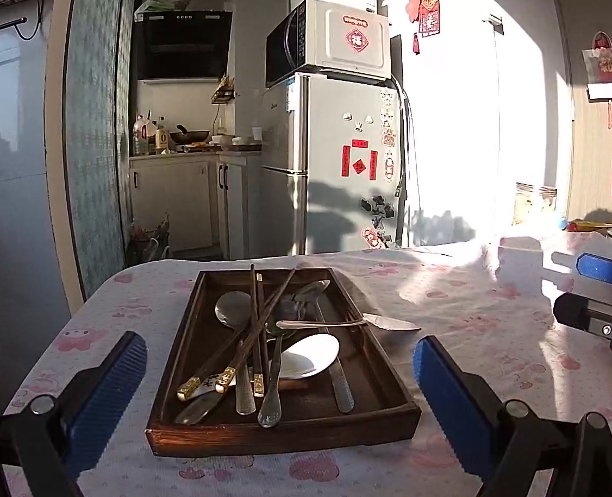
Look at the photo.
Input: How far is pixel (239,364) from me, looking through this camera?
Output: roughly 9 inches
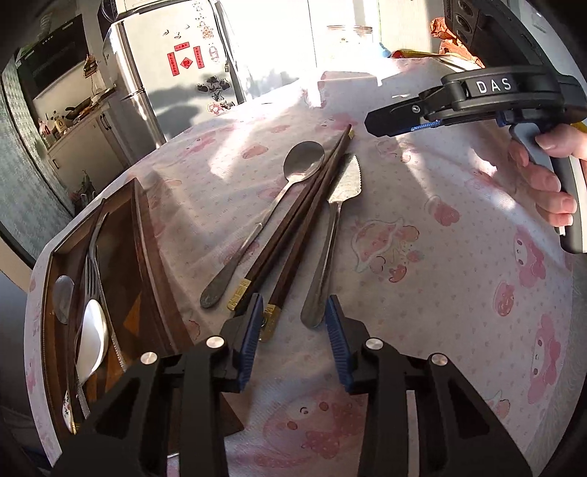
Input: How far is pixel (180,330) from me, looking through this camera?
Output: roughly 5 inches
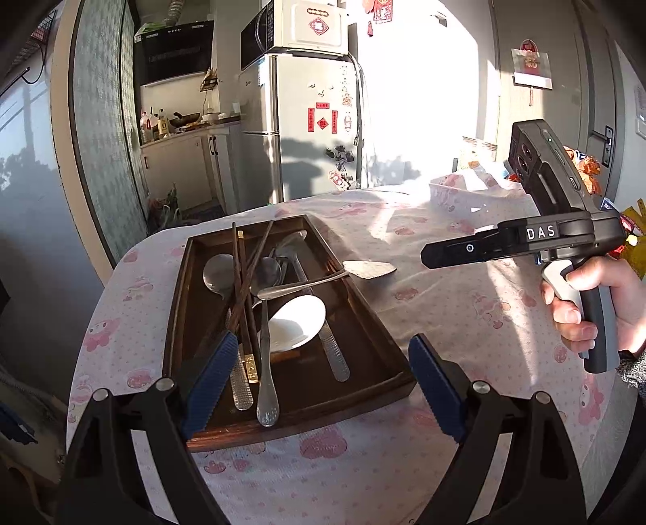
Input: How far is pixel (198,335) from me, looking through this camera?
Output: roughly 8 inches
